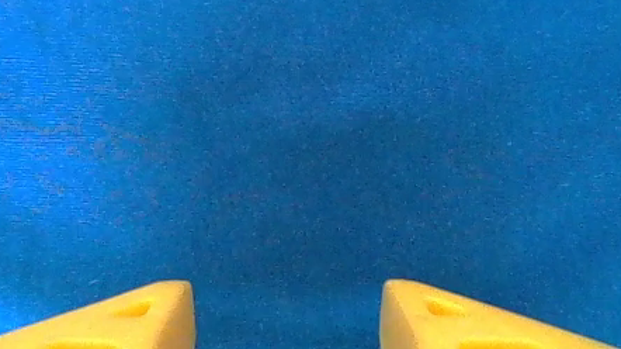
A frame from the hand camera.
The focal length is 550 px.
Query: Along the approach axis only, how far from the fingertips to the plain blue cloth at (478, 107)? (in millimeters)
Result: 16
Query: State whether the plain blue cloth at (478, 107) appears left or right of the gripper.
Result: right
